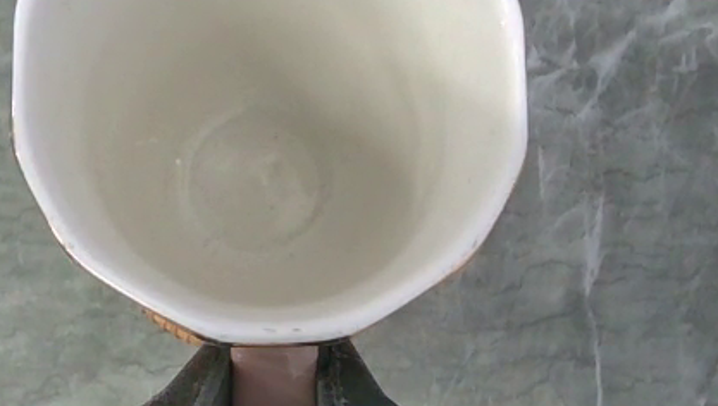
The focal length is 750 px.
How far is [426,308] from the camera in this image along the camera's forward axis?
0.778 ft

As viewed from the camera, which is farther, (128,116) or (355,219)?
(355,219)

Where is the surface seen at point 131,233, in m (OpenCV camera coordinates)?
(-0.040, 0.005, 0.128)

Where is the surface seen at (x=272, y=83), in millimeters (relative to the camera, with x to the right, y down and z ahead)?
(-19, -26, 163)

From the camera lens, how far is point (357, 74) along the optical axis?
0.156 meters

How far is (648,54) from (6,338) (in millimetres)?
226

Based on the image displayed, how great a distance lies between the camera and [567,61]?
0.832ft

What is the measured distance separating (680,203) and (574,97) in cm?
5.0

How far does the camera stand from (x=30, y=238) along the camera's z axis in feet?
0.738

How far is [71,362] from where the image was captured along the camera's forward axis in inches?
8.73

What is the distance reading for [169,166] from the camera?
157mm

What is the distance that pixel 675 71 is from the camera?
258 millimetres

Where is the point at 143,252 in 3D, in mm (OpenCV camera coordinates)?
(-37, 8, 125)

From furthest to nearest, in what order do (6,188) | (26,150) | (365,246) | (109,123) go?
1. (6,188)
2. (365,246)
3. (109,123)
4. (26,150)

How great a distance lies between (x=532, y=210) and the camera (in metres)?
0.246

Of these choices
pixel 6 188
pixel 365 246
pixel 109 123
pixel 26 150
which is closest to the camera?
pixel 26 150

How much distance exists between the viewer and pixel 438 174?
0.470 feet

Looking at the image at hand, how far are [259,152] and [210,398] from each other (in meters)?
0.078

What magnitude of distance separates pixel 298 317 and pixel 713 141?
194 millimetres

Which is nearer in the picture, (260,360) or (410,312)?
(260,360)

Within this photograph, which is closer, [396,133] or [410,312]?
[396,133]

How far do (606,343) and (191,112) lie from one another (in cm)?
15.7

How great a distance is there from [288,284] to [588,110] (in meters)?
0.140
